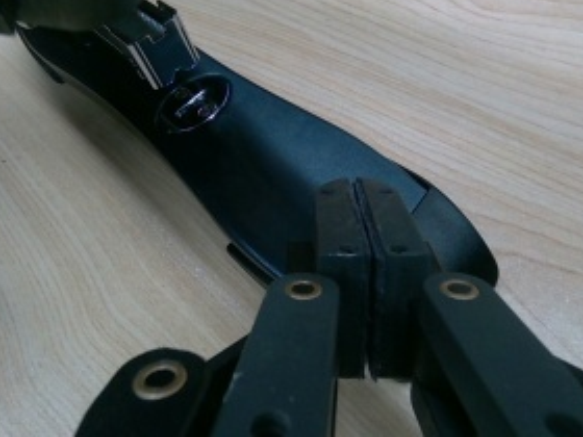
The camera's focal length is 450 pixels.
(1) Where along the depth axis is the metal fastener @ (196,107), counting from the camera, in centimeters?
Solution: 15.2 centimeters
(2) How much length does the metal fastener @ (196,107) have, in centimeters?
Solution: 2.7 centimeters
